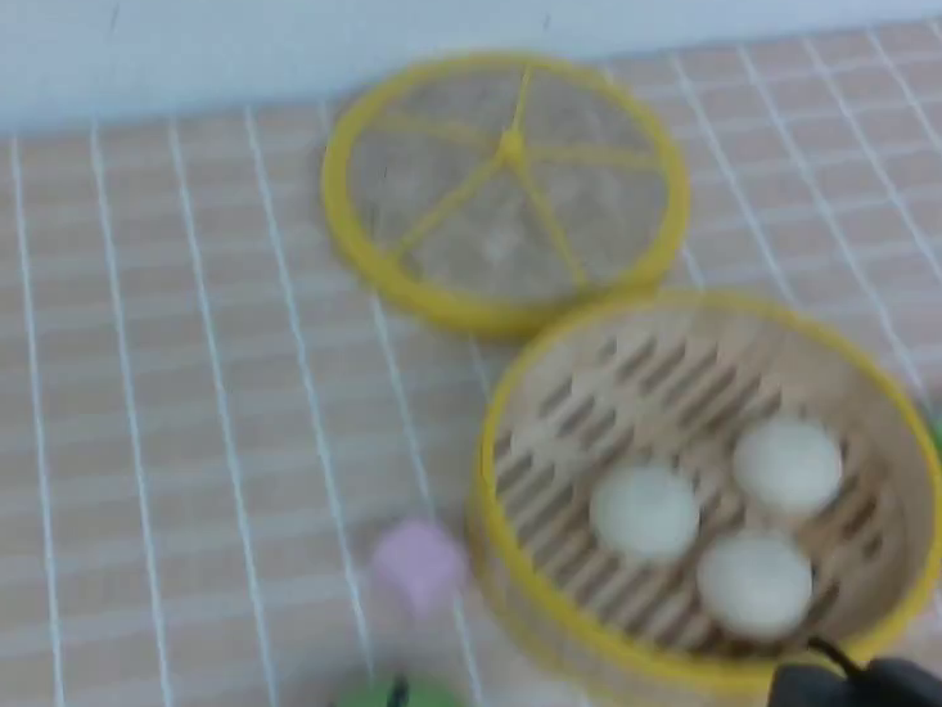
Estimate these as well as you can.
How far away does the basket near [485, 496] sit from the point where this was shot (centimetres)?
Somewhere near 53 cm.
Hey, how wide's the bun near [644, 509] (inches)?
Probably around 2 in.
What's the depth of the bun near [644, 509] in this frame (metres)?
About 0.54 m from the camera.
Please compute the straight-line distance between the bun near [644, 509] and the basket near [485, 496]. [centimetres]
~8 cm
